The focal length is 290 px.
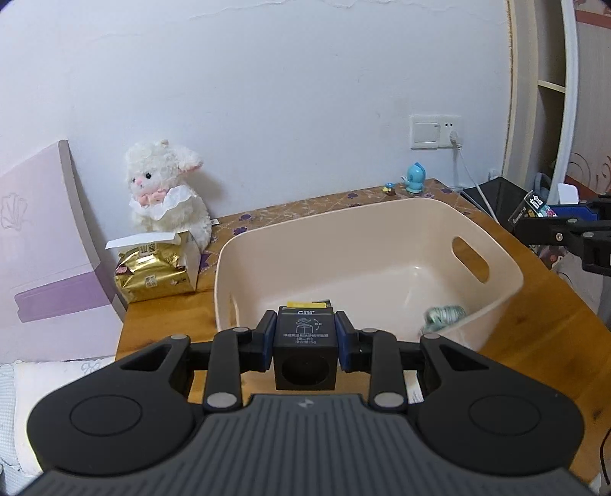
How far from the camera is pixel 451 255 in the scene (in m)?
0.354

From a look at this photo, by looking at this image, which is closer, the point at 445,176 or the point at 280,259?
the point at 280,259

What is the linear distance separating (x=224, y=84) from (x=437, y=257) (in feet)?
1.609

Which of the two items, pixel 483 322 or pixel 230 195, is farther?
pixel 230 195

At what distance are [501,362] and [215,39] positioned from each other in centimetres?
69.4

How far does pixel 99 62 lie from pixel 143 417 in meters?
0.638

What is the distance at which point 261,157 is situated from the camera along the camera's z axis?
1.893 feet

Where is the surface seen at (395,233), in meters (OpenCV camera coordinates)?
(0.124, -0.022, 0.386)

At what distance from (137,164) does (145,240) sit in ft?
0.493

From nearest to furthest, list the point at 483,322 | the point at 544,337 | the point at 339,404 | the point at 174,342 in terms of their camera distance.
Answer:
the point at 339,404 → the point at 174,342 → the point at 483,322 → the point at 544,337

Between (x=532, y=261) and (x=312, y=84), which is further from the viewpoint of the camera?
(x=312, y=84)

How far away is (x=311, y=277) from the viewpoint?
393 mm

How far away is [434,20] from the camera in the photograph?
0.461 metres

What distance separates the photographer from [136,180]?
428 mm

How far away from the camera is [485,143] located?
0.689 metres

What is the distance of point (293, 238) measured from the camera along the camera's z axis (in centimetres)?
35.6

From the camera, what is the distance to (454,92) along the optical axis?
583 mm

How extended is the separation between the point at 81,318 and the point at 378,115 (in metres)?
0.865

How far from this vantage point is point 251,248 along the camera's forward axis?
0.343m

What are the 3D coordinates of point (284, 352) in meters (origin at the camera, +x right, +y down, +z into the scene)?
(-0.009, 0.045, 0.118)

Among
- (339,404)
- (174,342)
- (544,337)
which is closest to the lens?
(339,404)

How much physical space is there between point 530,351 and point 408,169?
480mm

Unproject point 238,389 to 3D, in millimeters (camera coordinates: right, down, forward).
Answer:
(-17, 36, 65)
